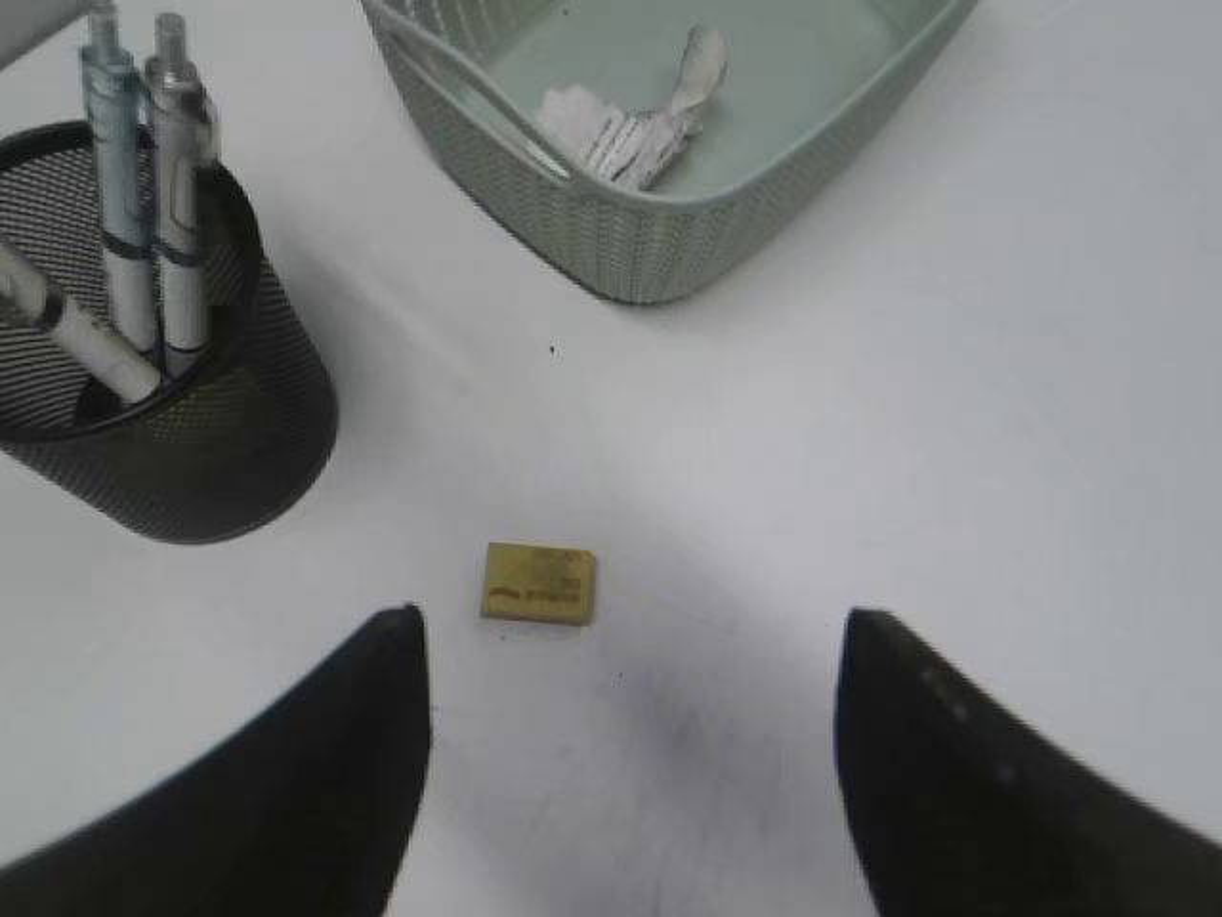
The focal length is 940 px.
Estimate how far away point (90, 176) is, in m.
0.236
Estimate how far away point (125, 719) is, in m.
0.272
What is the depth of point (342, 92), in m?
0.354
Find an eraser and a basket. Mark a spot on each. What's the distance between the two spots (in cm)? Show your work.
Eraser: at (539, 583), depth ≈ 28.4 cm
Basket: at (650, 230), depth ≈ 25.5 cm
Difference across the image ≈ 10.6 cm
Depth difference = 28.4 − 25.5 = 2.9 cm
Distance = √(difference across the image² + depth difference²) = √(10.6² + 2.9²) = 11.0 cm
